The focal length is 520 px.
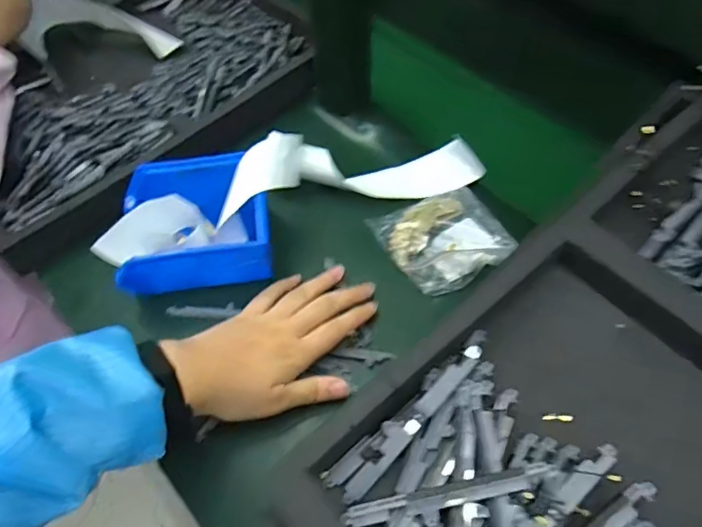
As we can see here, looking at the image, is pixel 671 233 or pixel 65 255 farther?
pixel 65 255

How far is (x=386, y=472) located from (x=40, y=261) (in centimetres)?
41.9

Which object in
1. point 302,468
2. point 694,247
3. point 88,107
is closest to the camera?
point 302,468

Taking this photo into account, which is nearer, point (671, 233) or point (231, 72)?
point (671, 233)

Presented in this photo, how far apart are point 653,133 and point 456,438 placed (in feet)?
0.734

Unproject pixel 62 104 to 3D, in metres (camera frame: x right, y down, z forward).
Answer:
(-0.332, -0.183, 0.602)

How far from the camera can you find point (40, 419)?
282mm

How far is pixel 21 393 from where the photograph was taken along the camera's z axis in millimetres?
272

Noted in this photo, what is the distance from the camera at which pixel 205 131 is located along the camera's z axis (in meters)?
0.556

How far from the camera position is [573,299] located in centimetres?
29.7

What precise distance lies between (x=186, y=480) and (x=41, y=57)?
541mm

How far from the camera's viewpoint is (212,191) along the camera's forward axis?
52.1cm

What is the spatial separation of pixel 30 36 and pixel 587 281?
27.41 inches

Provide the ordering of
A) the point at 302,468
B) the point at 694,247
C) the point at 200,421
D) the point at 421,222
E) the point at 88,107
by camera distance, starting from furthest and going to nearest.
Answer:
the point at 88,107 → the point at 421,222 → the point at 200,421 → the point at 694,247 → the point at 302,468

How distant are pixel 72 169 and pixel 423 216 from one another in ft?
1.200

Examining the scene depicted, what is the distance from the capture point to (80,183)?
52.9 centimetres

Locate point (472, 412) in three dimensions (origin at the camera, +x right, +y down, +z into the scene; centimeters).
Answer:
(5.8, 7.1, 25.0)

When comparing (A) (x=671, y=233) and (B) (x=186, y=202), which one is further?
(B) (x=186, y=202)

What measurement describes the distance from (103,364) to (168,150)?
303 mm

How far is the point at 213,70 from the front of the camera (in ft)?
1.973

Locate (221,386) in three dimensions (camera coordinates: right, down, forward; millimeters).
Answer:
(-89, 85, 360)

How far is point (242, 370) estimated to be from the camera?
0.370m

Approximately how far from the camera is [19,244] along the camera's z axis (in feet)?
1.607
